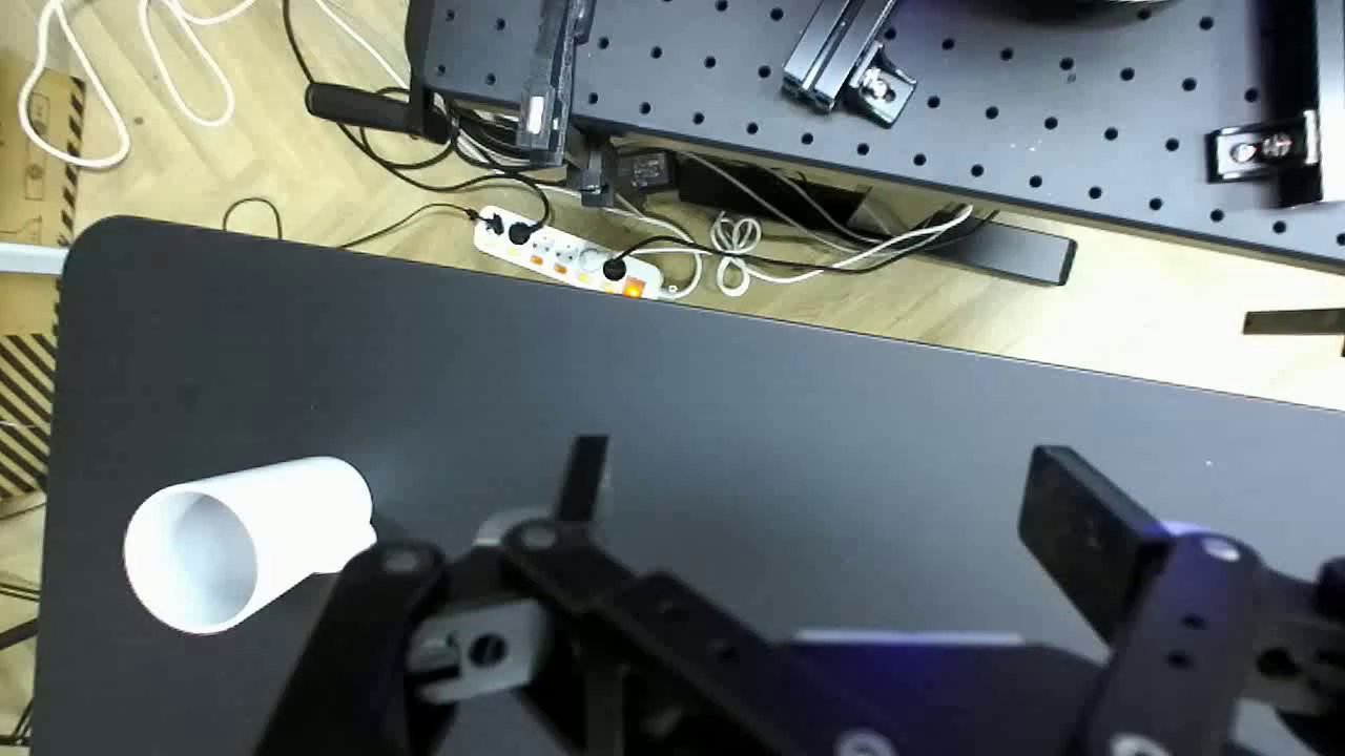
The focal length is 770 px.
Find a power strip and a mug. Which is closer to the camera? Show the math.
Power strip: pixel (566, 256), depth ≈ 133.3 cm
Mug: pixel (283, 530), depth ≈ 45.9 cm
Compare the depths: 45.9 < 133.3
Closer to the camera: mug
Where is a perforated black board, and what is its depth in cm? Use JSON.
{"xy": [947, 116], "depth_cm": 46.1}
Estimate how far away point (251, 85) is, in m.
1.519
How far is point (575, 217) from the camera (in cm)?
139.6
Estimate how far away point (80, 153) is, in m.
1.580
